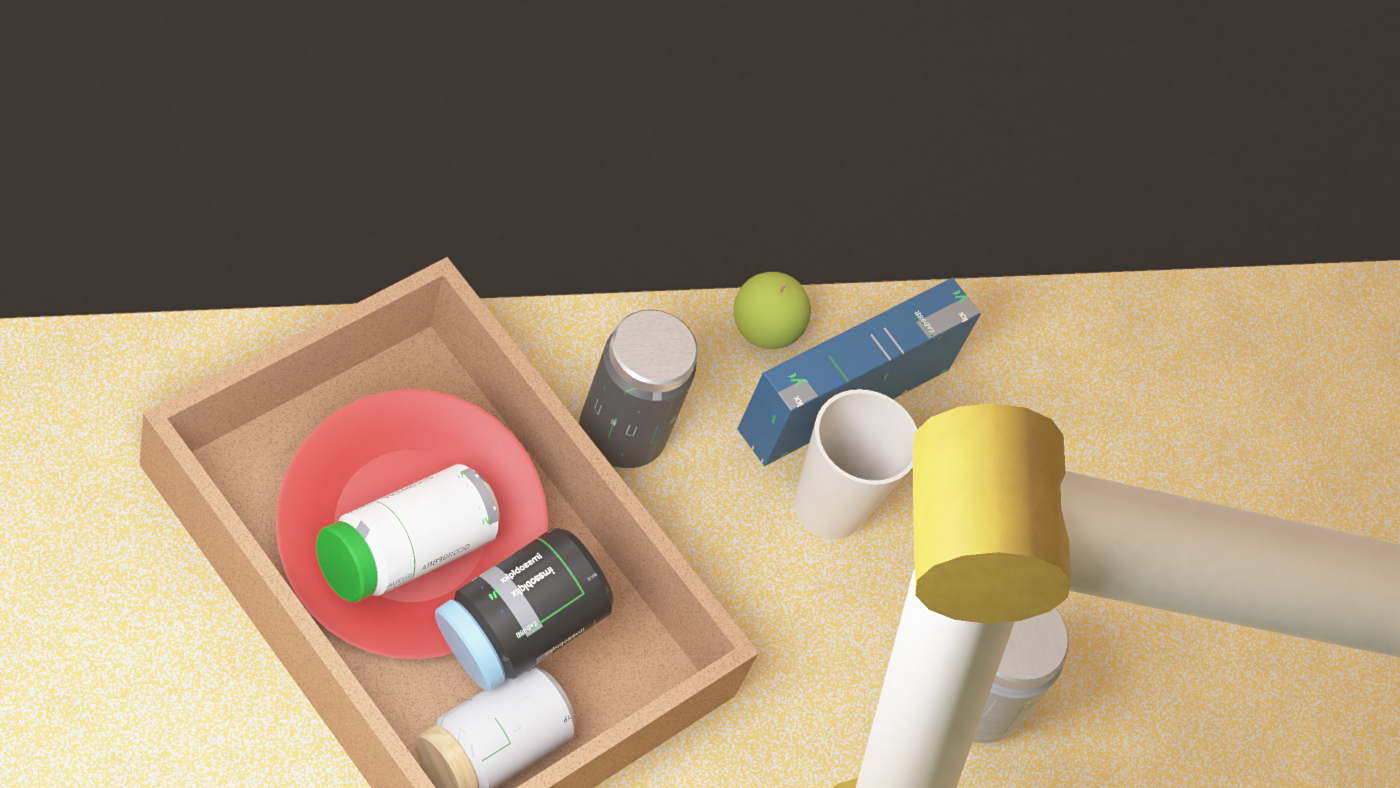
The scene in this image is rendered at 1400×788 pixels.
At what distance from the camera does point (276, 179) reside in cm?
283.0

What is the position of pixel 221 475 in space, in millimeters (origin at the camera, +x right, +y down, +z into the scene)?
(-346, 59, 1928)

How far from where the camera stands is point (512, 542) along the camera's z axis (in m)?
1.905

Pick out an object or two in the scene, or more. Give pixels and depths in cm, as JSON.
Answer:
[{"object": "box", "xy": [858, 363], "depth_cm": 199.5}]

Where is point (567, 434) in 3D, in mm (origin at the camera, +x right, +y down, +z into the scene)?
(-96, 29, 1924)

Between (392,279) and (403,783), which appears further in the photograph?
(392,279)

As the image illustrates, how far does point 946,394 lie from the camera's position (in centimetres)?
210.4

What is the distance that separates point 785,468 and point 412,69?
106.6 centimetres

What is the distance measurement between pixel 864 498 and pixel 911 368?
153 mm

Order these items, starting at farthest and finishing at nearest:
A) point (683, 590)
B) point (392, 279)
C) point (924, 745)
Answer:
point (392, 279), point (683, 590), point (924, 745)

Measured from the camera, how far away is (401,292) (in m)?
1.954

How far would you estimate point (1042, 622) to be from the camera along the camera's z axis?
1892mm

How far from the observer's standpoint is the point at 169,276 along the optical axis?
2.742 m

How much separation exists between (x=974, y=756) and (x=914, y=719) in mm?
433

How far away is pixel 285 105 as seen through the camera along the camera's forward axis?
2881 millimetres

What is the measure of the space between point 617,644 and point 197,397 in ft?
1.140

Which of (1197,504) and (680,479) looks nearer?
(1197,504)

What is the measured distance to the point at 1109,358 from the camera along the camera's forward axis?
2156 millimetres
